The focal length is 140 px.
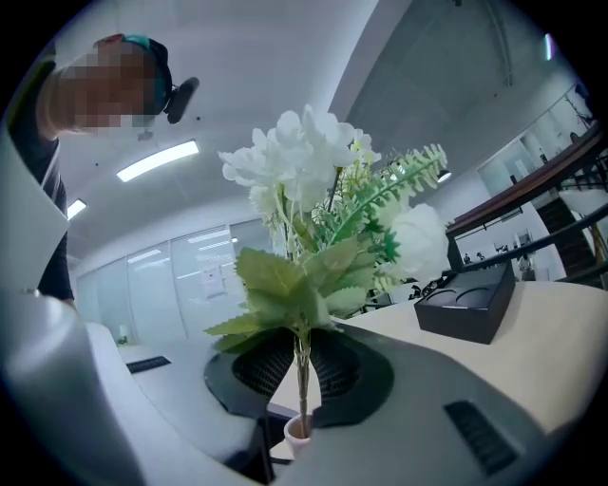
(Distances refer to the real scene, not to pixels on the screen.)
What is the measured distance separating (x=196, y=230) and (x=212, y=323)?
1.53 metres

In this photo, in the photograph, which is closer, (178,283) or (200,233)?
(178,283)

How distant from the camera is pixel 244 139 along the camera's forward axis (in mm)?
2024

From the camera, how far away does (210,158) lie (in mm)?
2028

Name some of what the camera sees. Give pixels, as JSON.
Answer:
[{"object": "thin stems", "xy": [302, 370]}, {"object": "flowers", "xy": [313, 190]}, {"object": "vase", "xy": [298, 433]}]

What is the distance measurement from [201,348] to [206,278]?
109.7 centimetres

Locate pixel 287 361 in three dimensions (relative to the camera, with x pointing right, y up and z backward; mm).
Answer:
(-13, -87, -90)

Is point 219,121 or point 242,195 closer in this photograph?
point 219,121

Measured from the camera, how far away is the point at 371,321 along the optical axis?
0.51 metres

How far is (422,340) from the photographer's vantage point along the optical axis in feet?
0.87

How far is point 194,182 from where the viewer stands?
7.027 feet

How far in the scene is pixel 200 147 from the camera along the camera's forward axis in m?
1.81

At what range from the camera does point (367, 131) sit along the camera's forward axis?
2.28m

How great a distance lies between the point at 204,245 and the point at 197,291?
754mm

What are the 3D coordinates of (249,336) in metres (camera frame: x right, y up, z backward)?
(-0.034, -0.056, -0.076)

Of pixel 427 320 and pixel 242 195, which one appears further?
pixel 242 195

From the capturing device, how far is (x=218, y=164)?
2153 mm

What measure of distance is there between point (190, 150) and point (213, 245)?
56.72 inches
